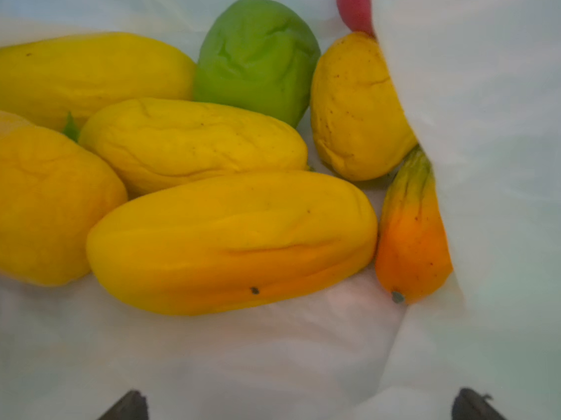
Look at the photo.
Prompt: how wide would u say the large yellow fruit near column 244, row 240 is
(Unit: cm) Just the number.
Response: 5.4

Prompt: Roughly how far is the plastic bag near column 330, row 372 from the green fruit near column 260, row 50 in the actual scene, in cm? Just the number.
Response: 14.7

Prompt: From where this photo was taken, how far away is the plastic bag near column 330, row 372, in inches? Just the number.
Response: 5.8

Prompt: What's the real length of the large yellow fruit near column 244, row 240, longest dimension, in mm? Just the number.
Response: 119

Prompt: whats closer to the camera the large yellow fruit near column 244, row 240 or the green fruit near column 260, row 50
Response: large yellow fruit

